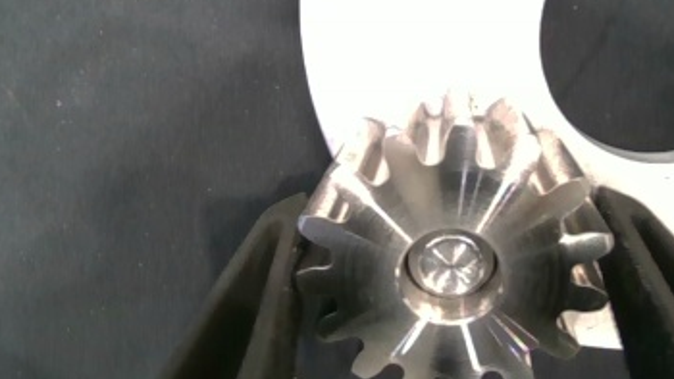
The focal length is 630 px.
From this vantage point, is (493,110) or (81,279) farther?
(81,279)

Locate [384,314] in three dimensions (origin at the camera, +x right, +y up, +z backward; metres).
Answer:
(0.008, -0.021, -0.101)

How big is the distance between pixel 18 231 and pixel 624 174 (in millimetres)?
140

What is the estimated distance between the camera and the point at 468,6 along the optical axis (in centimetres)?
11.6

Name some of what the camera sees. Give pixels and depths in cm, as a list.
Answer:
- larger gear (453, 272): 9.8 cm

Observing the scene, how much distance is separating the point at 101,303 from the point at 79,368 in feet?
0.07

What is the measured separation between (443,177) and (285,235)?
1.18 inches

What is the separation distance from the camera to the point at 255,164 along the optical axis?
14.2cm

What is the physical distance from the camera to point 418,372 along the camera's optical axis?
104mm

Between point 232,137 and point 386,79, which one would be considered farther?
point 232,137

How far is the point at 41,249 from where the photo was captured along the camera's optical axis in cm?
15.9

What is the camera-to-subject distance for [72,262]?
159 millimetres

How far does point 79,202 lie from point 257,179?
0.144ft

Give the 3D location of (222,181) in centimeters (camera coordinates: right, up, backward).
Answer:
(-2.6, 0.1, -14.5)

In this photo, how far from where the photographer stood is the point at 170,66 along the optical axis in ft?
0.45

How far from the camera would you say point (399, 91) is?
0.395 ft

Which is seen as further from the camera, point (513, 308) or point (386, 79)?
point (386, 79)

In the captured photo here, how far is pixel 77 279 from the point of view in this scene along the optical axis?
16.1cm
